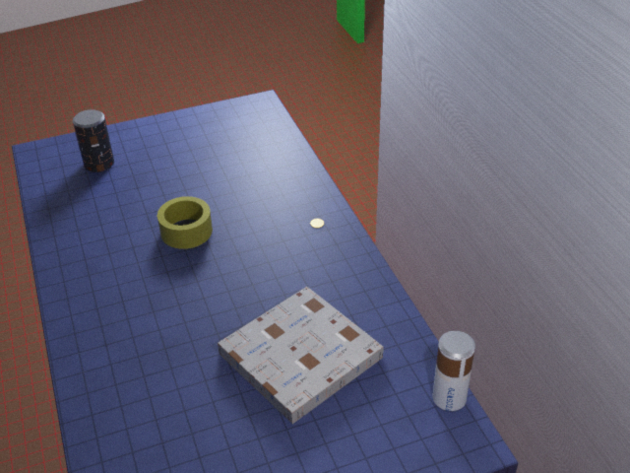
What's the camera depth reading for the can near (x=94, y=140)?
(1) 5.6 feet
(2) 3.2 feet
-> 1
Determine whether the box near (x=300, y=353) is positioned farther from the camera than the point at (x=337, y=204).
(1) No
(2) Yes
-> 1
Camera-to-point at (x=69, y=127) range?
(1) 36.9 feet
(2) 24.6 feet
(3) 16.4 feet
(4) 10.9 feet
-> 4
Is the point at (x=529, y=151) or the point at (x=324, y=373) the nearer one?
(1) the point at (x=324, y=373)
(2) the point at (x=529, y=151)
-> 1
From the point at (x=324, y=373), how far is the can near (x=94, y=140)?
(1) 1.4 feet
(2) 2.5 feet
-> 2
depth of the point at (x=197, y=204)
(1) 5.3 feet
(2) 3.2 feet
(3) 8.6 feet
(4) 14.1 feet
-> 1
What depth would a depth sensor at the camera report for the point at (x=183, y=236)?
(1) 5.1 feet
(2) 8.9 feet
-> 1
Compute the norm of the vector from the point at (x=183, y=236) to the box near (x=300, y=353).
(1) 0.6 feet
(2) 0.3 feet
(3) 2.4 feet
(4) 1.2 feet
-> 4
